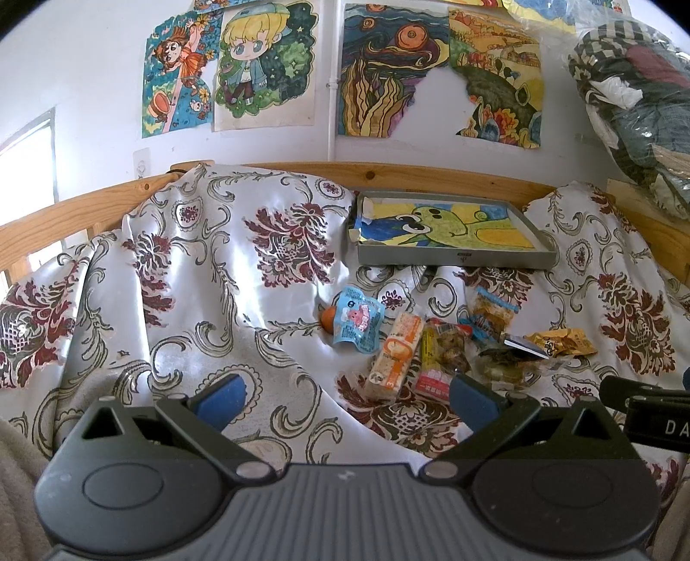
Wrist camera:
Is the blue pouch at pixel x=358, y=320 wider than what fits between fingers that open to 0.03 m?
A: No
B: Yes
B
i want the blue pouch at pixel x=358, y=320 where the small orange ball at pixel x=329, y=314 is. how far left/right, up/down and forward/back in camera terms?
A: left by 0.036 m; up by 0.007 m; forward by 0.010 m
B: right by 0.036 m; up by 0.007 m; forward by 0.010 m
A
